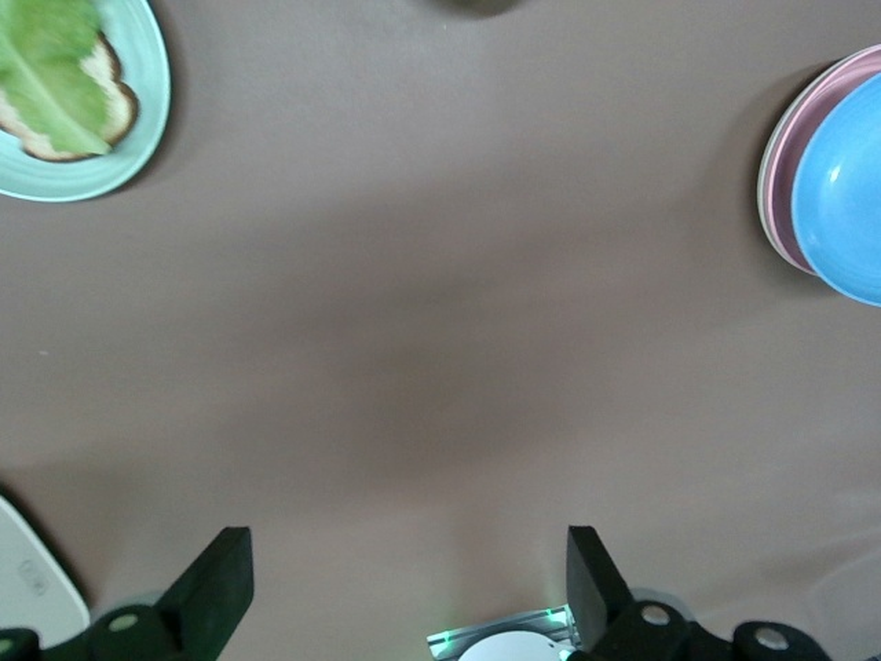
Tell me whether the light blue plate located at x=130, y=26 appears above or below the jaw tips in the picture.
above
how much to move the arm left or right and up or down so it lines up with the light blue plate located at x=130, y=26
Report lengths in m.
left: 0.216 m and up: 0.265 m
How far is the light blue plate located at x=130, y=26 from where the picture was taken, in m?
0.380 m
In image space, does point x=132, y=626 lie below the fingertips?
yes
